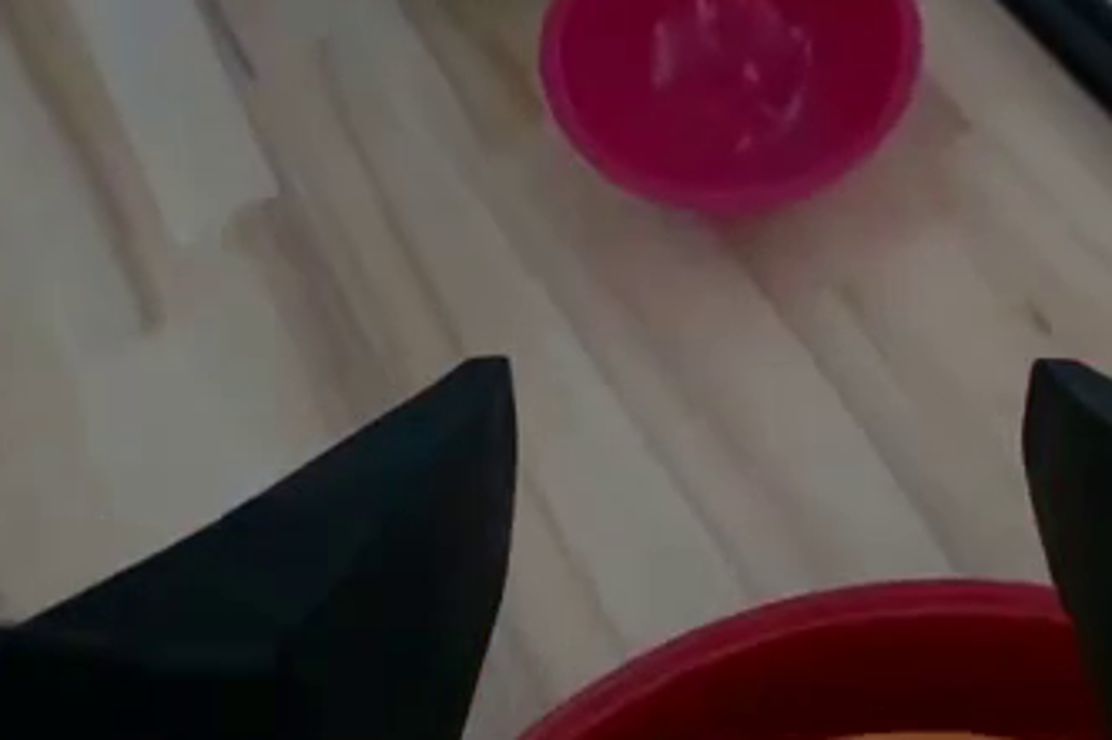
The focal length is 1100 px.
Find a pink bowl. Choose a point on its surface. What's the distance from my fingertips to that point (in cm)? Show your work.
Where the fingertips would meet: at (765, 405), depth ≈ 10.9 cm
Pink bowl: at (731, 45), depth ≈ 37.7 cm
Ahead = object depth − fingertip depth = 37.7 − 10.9 = 26.8 cm
Right of the fingertips ≈ 1.4 cm
Down from the fingertips ≈ -7.8 cm
Total distance = √(ahead² + right² + down²) = √(26.8² + 1.4² + (-7.8)²) = 27.9 cm
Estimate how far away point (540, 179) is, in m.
0.384
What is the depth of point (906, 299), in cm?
34.9
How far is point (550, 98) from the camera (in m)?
0.336
